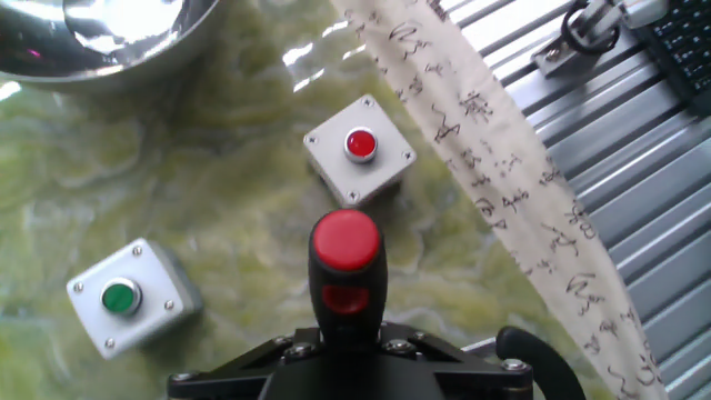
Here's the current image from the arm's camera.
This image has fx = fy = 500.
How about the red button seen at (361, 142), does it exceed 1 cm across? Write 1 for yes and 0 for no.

1

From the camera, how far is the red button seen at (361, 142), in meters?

It's roughly 0.421 m from the lens.

